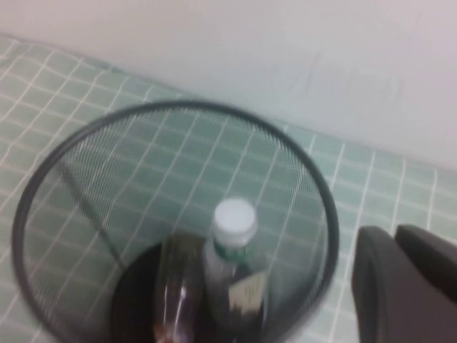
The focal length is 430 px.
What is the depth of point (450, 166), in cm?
65.5
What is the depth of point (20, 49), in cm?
79.3
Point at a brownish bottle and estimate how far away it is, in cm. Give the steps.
Location: (180, 284)
Opposite edges: (155, 285), (202, 292)
Size in pixels = √((202 - 155)² + (292 - 285)²) = 48 px
True size ≈ 5.6 cm
Depth = focal length · true size / size in pixels = 430 · 5.6 / 48 = 50.2 cm
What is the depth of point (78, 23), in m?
0.680
